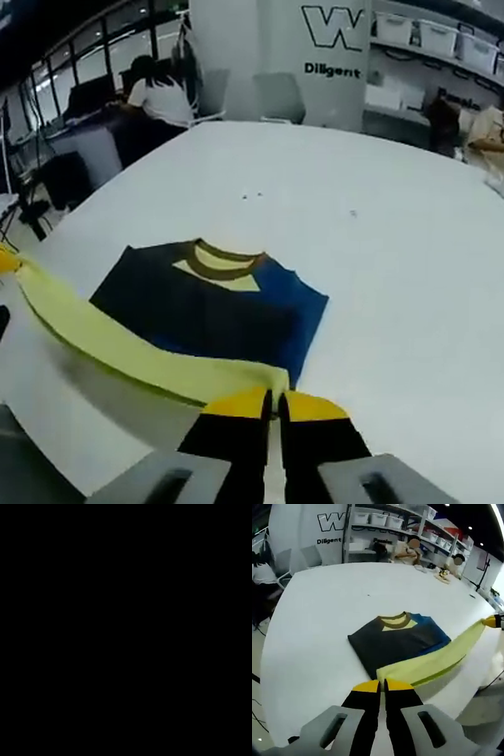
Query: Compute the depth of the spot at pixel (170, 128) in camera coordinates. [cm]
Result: 170.7 cm
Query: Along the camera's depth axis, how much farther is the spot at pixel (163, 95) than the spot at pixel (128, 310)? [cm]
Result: 122.7 cm
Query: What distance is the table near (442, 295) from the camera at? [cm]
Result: 33.1 cm
